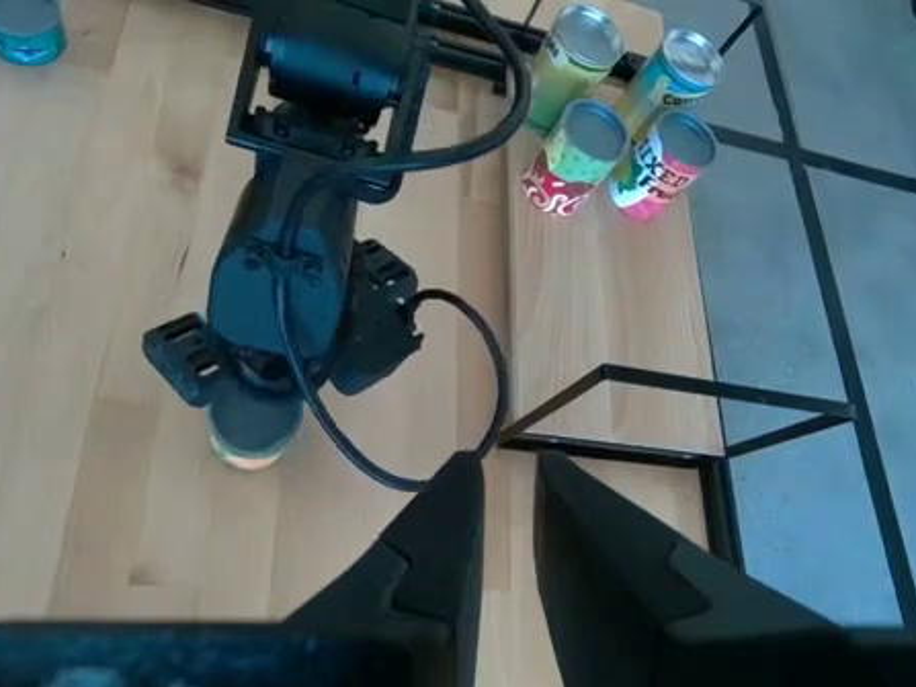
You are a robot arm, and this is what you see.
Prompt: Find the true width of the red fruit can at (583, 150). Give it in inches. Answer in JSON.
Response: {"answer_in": 2.5}

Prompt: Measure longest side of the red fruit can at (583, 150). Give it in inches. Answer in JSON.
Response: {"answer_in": 4.1}

